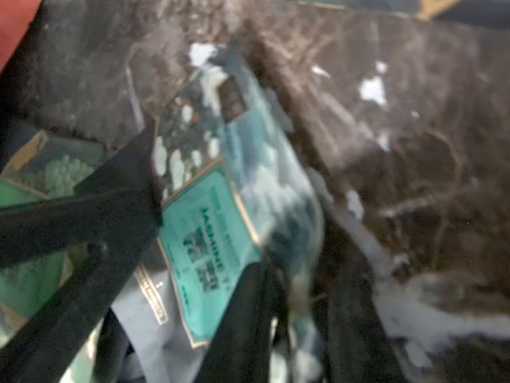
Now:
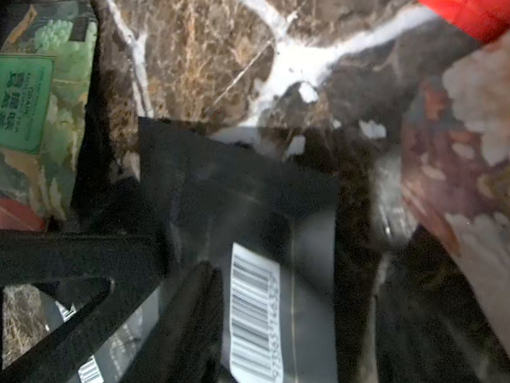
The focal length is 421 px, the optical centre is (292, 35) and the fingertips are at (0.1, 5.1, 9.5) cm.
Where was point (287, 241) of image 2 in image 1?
out of view
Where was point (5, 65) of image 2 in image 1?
[6, 196]
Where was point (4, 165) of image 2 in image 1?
[3, 324]
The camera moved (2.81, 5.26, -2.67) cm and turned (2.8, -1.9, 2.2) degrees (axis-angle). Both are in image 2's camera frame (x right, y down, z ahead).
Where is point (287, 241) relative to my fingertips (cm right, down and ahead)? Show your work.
Same point in image 1: out of view, so can't triangulate
Estimated depth ≈ 11.0 cm
Right of the camera ≈ -0.1 cm
Down from the camera ≈ 5.0 cm
From the fingertips = (right, down, depth) − fingertips = (-0.1, 5.0, 11.0) − (0.1, 5.1, 9.5) = (-0.2, -0.1, 1.5) cm
Between the fingers? maybe
